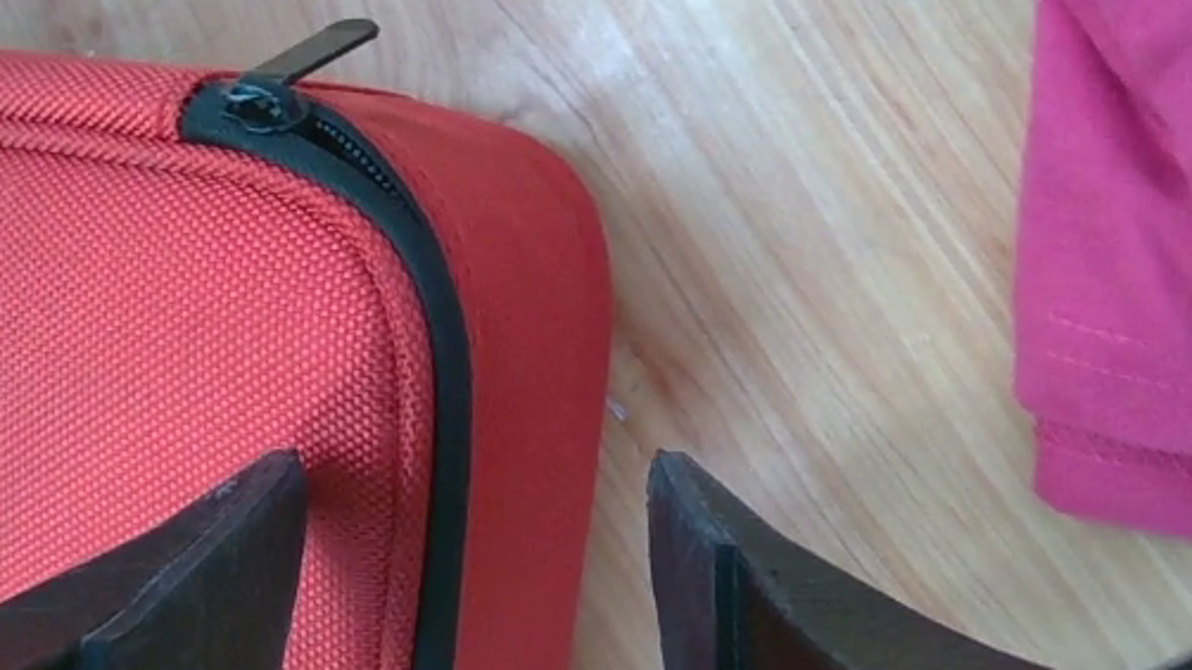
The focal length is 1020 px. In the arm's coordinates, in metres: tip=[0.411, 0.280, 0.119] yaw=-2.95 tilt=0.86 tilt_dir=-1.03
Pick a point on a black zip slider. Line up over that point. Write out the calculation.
Black zip slider: pixel (262, 100)
Where the gripper would land: (484, 468)
Error right in the image ≈ -0.034 m
Error up in the image ≈ 0.055 m
Image right, in the arm's axes = (cos(yaw), sin(yaw)) = (cos(-2.95), sin(-2.95)) = (-0.982, -0.190)
Image up, in the arm's axes = (-sin(yaw), cos(yaw)) = (0.190, -0.982)
Move = error right * image right + error up * image up = -0.034 * (-0.982, -0.190) + 0.055 * (0.190, -0.982) = (0.044, -0.048) m
Goal = tip + move = (0.411, 0.280) + (0.044, -0.048) = (0.455, 0.232) m
Distance to move = sqrt(0.044^2 + (-0.048)^2) = 0.065 m
Lined up already (within 0.02 m)? 0.065 >= 0.02, so no
